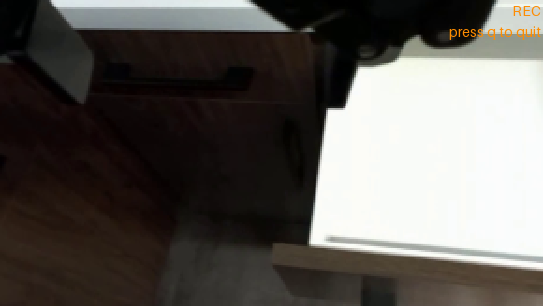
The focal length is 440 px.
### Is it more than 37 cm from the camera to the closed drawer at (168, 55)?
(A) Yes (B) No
A

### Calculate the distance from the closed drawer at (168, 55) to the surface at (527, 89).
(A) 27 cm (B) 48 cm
B

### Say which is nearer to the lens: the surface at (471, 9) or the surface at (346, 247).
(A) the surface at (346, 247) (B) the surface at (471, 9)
B

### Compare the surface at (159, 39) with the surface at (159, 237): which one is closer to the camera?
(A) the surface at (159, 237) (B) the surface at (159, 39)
B

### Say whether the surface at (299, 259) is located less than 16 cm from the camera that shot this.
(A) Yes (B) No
B

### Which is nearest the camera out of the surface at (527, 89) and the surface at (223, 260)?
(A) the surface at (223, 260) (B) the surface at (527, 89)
B

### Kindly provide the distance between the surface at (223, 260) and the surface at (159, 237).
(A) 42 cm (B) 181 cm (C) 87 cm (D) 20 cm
D

